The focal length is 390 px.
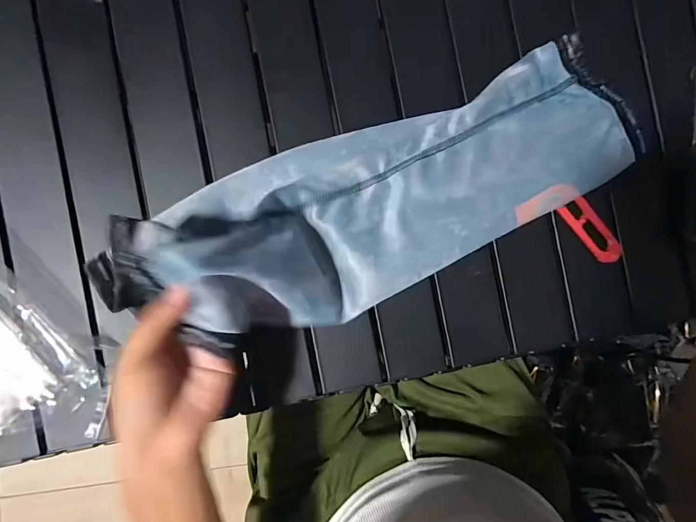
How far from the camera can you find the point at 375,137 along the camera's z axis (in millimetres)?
343

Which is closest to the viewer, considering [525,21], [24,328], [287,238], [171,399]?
[171,399]

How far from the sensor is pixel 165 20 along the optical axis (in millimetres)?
338

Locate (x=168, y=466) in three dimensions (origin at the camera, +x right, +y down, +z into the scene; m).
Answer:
(-0.111, 0.127, 0.243)

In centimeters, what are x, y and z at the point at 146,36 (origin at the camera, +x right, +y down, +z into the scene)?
(-17.5, -19.4, 34.0)

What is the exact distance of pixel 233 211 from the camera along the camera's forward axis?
13.13 inches

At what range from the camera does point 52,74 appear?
1.095ft

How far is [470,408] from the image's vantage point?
40.3cm

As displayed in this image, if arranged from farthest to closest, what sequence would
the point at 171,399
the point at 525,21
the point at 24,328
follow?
1. the point at 525,21
2. the point at 24,328
3. the point at 171,399

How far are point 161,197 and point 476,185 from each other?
0.265 metres

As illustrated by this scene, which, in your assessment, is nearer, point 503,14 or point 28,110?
point 28,110

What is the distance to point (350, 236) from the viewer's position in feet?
1.065

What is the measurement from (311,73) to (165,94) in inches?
5.03

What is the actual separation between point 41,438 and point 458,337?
1.191 feet

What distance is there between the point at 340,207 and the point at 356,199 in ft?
0.050

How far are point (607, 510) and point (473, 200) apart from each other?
0.529 m

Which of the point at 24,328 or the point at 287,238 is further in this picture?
the point at 24,328

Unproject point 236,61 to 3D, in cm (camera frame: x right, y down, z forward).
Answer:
(-9.7, -17.4, 34.3)

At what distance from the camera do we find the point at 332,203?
33.1cm

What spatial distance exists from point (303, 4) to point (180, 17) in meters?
0.106

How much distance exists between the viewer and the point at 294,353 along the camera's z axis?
34.3 cm

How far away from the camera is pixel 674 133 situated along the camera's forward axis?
0.361 meters
